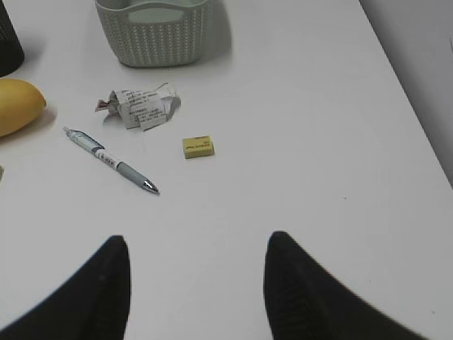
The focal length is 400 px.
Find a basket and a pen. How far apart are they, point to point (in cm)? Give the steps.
Basket: pixel (147, 33), depth ~ 48.8 cm
Pen: pixel (82, 139), depth ~ 45.4 cm
Difference in the image plane ~ 14.9 cm
Depth difference = 48.8 - 45.4 = 3.4 cm
Total distance = sqrt(difference in the image plane**2 + depth difference**2) = sqrt(14.9**2 + 3.4**2) = 15.3 cm
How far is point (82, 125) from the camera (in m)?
0.478
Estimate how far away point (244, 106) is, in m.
0.495
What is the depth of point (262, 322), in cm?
33.2
